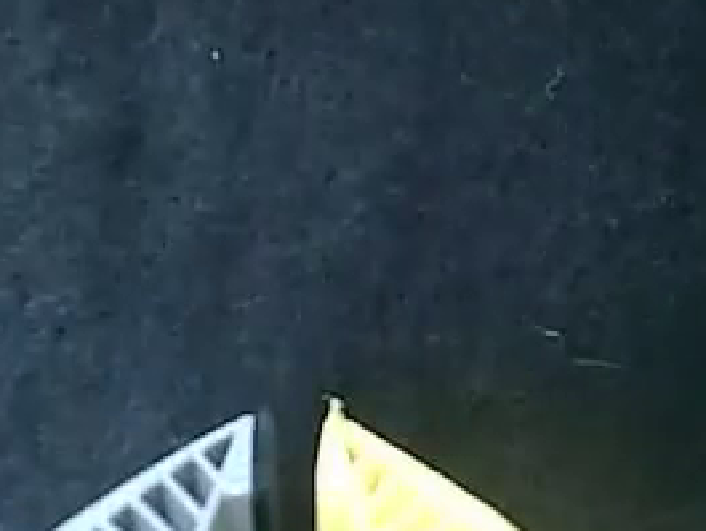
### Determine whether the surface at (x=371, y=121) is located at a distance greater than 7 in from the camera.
No

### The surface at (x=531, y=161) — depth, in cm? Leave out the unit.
13.9

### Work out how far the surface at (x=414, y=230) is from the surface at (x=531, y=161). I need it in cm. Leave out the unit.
1.6

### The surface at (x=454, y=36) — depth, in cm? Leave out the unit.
14.1

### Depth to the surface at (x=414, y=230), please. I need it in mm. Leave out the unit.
139

